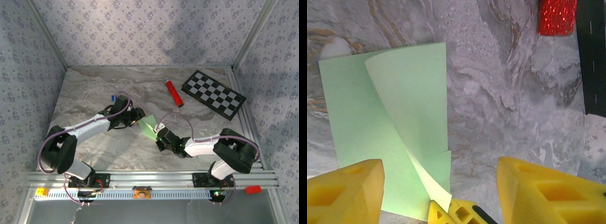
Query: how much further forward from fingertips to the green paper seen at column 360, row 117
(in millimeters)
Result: ~66mm
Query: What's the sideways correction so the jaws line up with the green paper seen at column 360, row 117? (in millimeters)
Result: 54mm to the left
